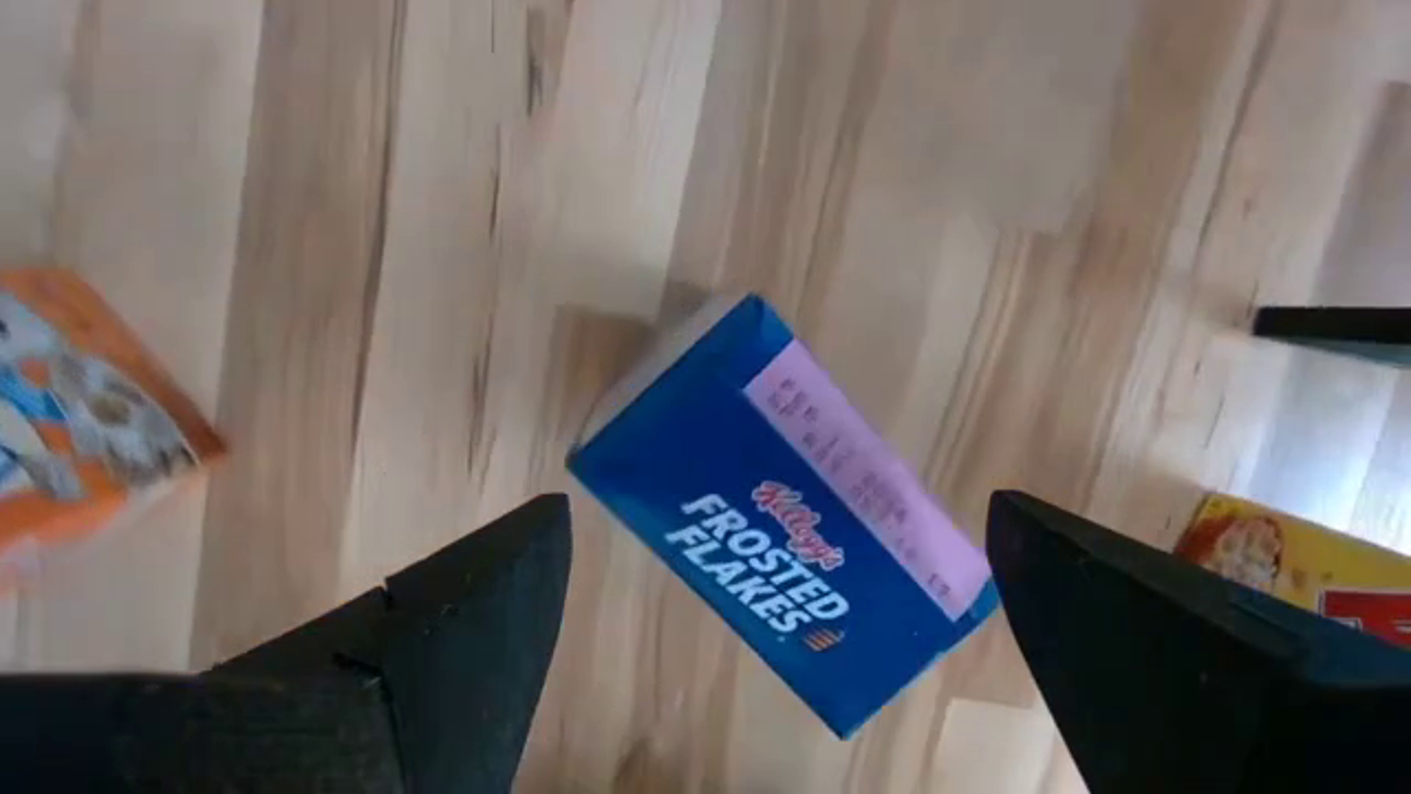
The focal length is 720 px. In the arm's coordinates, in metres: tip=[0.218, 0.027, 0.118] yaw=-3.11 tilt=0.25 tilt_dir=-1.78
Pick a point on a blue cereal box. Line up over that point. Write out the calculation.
Blue cereal box: at (733, 459)
Where the gripper would land: (783, 508)
Offset right in the picture ≈ -0.009 m
Offset up in the picture ≈ 0.008 m
Picture right, in the arm's axes = (cos(yaw), sin(yaw)) = (cos(-3.11), sin(-3.11)) = (-1.000, -0.032)
Picture up, in the arm's axes = (-sin(yaw), cos(yaw)) = (0.032, -1.000)
Move = offset right × picture right + offset up × picture up = -0.009 × (-1.000, -0.032) + 0.008 × (0.032, -1.000) = (0.009, -0.008) m
New position = tip + move = (0.218, 0.027) + (0.009, -0.008) = (0.227, 0.019) m
Length of the move = √(0.009² + (-0.008)²) = 0.012 m
Lined up already (within 0.02 m)? 0.012 < 0.02, so yes
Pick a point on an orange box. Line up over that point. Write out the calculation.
Orange box: at (104, 433)
Where the gripper would land: (783, 508)
Offset right in the picture ≈ -0.171 m
Offset up in the picture ≈ -0.001 m
Picture right, in the arm's axes = (cos(yaw), sin(yaw)) = (cos(-3.11), sin(-3.11)) = (-1.000, -0.032)
Picture up, in the arm's axes = (-sin(yaw), cos(yaw)) = (0.032, -1.000)
Move = offset right × picture right + offset up × picture up = -0.171 × (-1.000, -0.032) + (-0.001) × (0.032, -1.000) = (0.171, 0.006) m
New position = tip + move = (0.218, 0.027) + (0.171, 0.006) = (0.389, 0.033) m
Length of the move = √(0.171² + 0.006²) = 0.171 m
Lined up already (within 0.02 m)? 0.171 ≥ 0.02, so no
